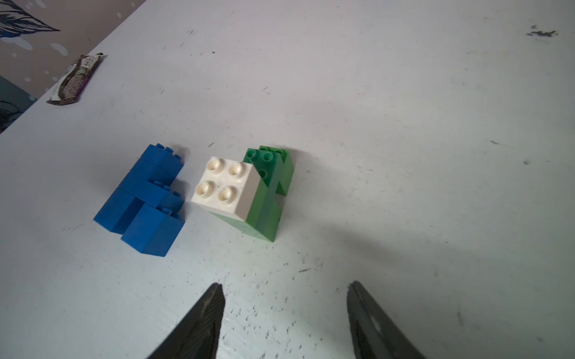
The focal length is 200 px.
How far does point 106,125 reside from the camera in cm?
33.0

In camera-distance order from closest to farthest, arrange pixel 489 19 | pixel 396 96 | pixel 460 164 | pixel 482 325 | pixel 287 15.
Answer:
1. pixel 482 325
2. pixel 460 164
3. pixel 396 96
4. pixel 489 19
5. pixel 287 15

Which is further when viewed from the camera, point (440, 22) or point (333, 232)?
point (440, 22)

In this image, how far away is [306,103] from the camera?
271 mm

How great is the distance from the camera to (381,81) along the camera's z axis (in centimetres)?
26.4

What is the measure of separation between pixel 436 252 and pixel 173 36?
544 mm

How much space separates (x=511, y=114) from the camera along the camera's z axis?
214mm

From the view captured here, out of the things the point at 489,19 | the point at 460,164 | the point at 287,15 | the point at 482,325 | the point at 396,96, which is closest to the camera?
the point at 482,325

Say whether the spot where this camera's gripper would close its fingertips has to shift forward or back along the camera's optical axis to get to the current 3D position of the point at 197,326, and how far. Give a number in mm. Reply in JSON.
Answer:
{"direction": "back", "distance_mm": 26}

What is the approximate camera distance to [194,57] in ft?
1.202

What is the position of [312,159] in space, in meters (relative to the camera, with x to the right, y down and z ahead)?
(0.030, -0.020, 0.235)

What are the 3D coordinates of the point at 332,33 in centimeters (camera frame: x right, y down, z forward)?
(7.5, -21.4, 32.3)

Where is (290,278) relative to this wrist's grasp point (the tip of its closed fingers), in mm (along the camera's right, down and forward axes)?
(3, 36, 91)

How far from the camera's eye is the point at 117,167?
0.939 feet

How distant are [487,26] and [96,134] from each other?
59.2 centimetres

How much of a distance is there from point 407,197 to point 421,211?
0.016m

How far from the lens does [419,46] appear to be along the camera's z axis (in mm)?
278

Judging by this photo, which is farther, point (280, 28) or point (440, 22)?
point (280, 28)

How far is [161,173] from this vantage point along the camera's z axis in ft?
0.787

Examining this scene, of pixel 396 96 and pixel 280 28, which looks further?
pixel 280 28

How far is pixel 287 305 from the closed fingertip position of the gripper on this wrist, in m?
0.099

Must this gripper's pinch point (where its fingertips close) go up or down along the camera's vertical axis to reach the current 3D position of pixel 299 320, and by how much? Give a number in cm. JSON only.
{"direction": "down", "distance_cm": 6.3}

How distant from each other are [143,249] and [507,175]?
350 millimetres

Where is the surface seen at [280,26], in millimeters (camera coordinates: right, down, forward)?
(-10, -250, 359)

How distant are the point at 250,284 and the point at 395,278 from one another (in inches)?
5.05

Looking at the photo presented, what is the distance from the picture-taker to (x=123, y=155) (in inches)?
11.58

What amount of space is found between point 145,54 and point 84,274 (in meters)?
0.378
